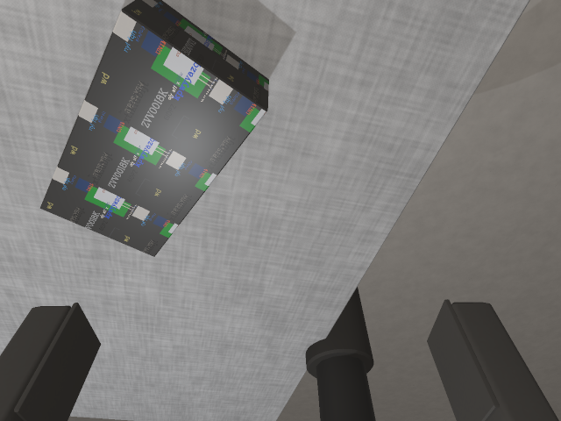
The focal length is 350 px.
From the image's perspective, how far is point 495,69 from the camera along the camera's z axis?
3.653ft

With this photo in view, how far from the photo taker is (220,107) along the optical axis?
19.9 cm

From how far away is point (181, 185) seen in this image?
23.5 cm

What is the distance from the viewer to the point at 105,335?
44.8 centimetres

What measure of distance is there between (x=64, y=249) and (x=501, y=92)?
131.6cm

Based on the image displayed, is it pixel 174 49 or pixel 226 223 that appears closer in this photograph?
pixel 174 49

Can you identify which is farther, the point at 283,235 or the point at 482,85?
the point at 482,85

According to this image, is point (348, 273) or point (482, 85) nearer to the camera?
point (348, 273)

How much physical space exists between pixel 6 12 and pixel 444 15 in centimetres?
26.4

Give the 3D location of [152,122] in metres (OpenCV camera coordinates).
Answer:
(-0.074, -0.051, 0.205)

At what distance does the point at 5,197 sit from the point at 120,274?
0.407 feet

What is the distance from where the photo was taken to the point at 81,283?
1.246 ft

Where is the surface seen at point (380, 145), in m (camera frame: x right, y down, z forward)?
(0.078, -0.050, 0.273)

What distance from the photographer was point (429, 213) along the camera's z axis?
59.27 inches

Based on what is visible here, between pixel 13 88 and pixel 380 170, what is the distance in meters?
0.273

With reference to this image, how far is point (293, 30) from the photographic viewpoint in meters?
0.219

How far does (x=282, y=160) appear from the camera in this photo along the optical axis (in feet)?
0.921

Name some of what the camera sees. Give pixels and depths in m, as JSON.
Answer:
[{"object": "box", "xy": [154, 127], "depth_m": 0.207}]
